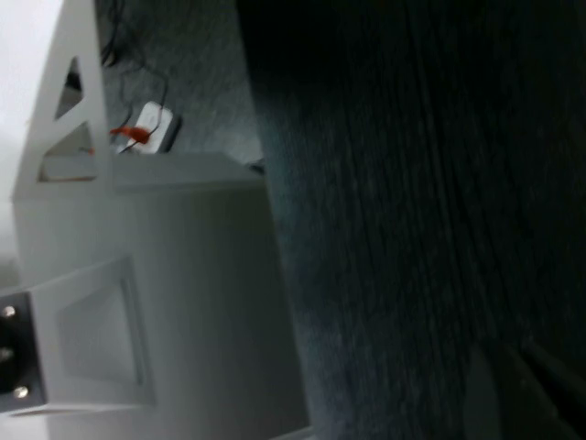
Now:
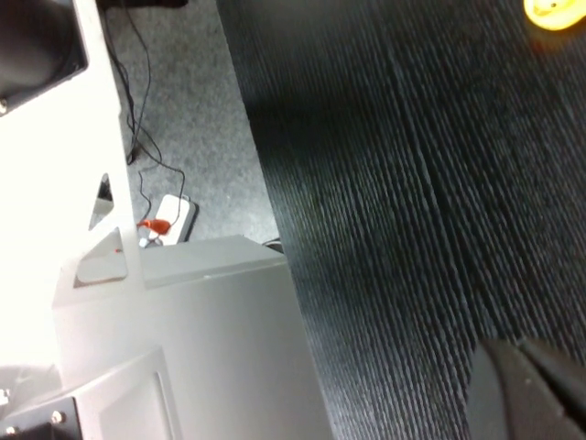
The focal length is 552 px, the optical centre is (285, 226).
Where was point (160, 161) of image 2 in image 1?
[144, 66]
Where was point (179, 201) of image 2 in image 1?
[161, 110]
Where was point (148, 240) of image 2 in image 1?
[125, 147]
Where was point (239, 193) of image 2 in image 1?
[225, 110]
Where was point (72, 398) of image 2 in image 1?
[26, 293]
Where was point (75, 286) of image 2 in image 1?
[37, 180]
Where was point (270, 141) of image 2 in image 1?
[260, 39]
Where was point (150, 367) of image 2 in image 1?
[116, 273]
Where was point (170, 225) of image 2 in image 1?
[149, 133]
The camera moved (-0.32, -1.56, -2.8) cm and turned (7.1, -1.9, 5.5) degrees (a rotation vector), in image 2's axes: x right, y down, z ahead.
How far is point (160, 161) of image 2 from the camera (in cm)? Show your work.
In image 1: (144, 66)
Lens distortion: small
Corrected for the turn = (144, 66) rotated by (-7.1, 1.9, -5.5) degrees = (156, 152)
Shift in y = 152 - 161 = -9 px, too small to triangulate
Depth ≈ 134.6 cm
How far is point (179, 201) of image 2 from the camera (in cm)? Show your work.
In image 1: (161, 110)
Lens distortion: small
Corrected for the turn = (161, 110) rotated by (-7.1, 1.9, -5.5) degrees = (175, 192)
Shift in y = 192 - 201 = -9 px, too small to triangulate
Depth ≈ 129.9 cm
